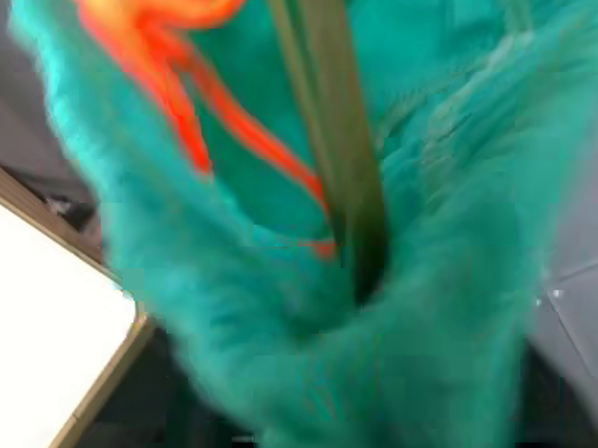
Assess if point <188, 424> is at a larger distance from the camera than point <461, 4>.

no

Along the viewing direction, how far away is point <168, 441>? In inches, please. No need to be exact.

about 2 inches

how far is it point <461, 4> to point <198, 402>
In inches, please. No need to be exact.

about 3 inches

